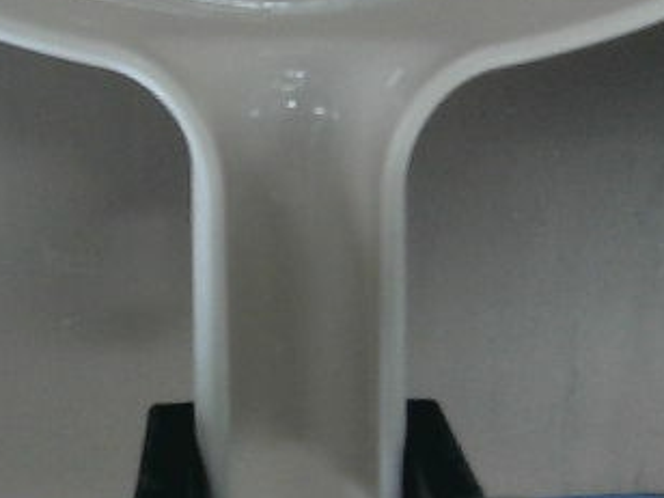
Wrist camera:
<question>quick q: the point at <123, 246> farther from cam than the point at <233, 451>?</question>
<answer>Yes.</answer>
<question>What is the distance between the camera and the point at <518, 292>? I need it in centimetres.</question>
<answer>27.6</answer>
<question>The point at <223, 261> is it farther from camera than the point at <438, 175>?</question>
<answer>No.</answer>
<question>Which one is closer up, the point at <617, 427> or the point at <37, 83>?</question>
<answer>point at <37, 83></answer>
